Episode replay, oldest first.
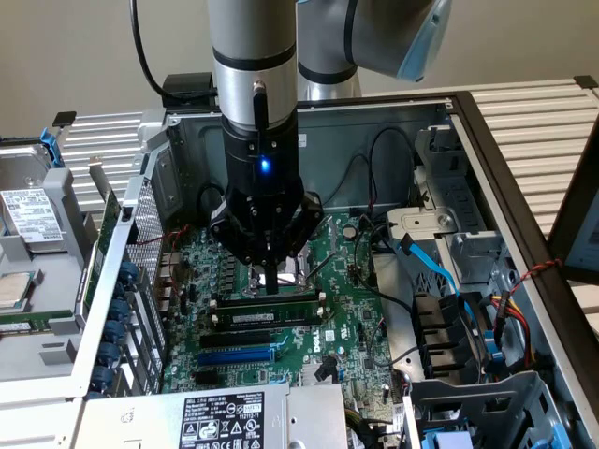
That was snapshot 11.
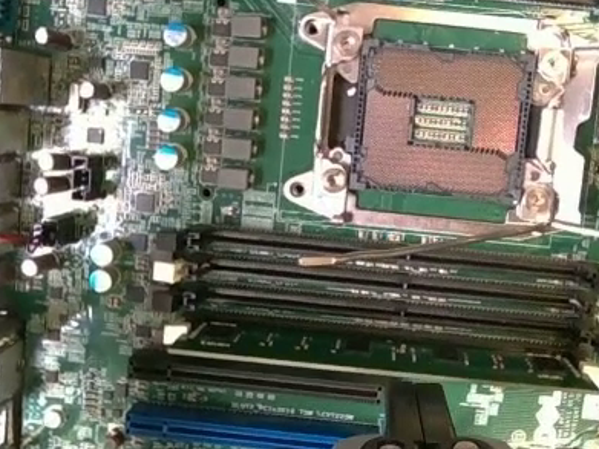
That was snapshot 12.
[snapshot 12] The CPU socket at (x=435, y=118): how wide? 5.9 cm.
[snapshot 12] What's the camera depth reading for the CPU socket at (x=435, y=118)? 20.9 cm.
